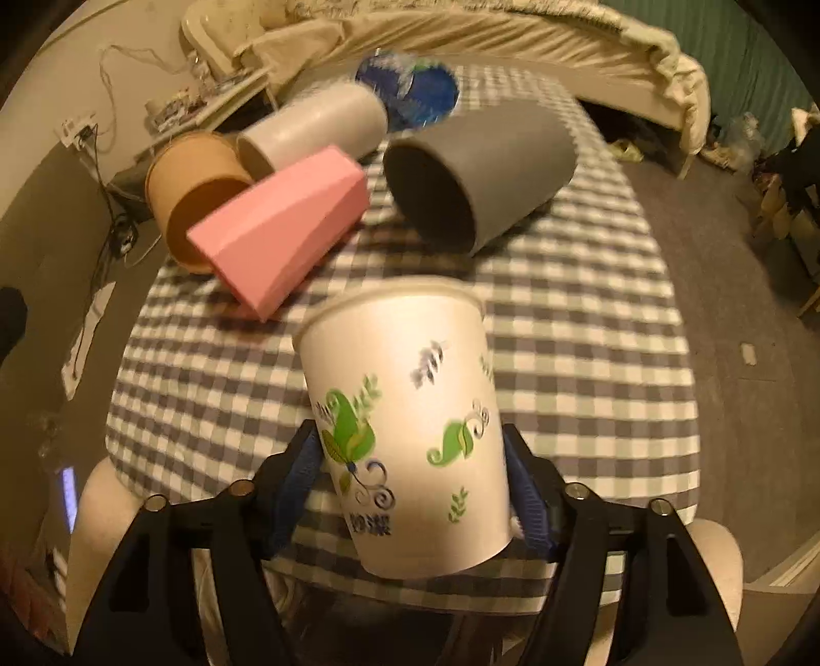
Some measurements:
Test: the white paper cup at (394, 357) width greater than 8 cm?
No.

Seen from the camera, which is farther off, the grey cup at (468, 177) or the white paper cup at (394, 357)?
The grey cup.

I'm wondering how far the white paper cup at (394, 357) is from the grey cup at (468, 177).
Roughly 8.6 cm.

